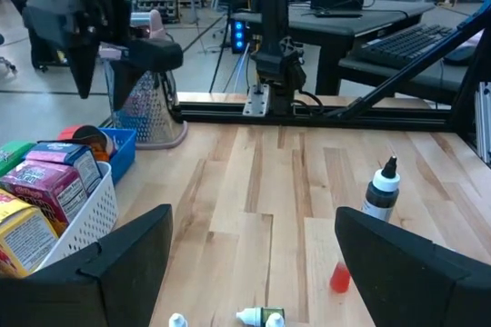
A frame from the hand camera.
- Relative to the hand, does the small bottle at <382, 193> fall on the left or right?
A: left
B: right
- B
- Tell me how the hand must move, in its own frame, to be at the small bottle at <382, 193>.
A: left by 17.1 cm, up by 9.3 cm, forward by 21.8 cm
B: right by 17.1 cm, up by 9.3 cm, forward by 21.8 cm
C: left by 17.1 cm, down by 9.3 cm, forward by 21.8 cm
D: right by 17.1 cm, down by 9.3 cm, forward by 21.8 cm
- D
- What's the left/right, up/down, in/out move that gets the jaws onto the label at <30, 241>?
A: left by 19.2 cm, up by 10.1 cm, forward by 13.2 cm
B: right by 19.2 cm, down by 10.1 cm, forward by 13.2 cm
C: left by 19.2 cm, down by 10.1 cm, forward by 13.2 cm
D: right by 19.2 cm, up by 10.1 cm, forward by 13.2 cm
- C
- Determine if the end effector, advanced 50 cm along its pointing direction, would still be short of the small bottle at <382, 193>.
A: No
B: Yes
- A
